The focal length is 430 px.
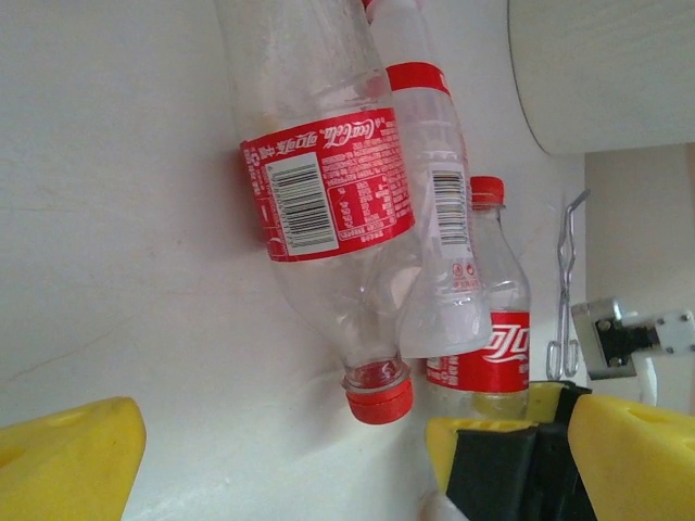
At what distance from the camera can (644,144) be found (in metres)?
0.410

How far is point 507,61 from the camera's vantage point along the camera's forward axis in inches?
15.52

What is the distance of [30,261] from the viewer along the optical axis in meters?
0.123

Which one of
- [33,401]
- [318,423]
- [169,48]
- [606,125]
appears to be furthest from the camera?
[606,125]

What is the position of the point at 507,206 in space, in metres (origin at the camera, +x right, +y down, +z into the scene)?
(0.146, -0.049, 0.388)

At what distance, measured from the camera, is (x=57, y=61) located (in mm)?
128

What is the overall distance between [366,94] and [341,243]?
0.051m

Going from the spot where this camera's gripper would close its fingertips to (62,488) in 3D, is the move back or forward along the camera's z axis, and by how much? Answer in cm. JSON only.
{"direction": "back", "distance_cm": 2.3}

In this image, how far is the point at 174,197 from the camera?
156 millimetres

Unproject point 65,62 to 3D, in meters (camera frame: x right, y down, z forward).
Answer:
(-0.087, -0.061, 0.130)

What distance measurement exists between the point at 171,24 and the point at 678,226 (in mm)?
680

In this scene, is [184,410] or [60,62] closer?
[60,62]

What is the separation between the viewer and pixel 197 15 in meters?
0.163

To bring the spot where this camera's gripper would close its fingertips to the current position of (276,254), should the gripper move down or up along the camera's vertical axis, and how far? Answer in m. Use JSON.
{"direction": "up", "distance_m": 0.037}

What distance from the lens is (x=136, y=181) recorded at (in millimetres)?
145

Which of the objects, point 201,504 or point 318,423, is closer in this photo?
point 201,504

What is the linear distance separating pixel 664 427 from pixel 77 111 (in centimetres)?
16.9

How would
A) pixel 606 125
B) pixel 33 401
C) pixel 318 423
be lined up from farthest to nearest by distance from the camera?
pixel 606 125
pixel 318 423
pixel 33 401

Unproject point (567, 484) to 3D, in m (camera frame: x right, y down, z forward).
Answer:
(0.099, 0.101, 0.190)

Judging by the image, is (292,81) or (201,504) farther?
(201,504)

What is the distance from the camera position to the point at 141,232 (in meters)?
0.146

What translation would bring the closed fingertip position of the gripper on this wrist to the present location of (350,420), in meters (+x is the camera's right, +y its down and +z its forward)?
(0.000, 0.050, 0.132)

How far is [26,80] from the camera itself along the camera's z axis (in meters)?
0.123

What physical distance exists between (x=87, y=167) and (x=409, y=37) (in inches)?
6.49

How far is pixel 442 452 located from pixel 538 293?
0.915 ft

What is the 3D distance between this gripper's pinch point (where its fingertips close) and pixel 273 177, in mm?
86

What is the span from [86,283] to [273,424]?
0.322ft
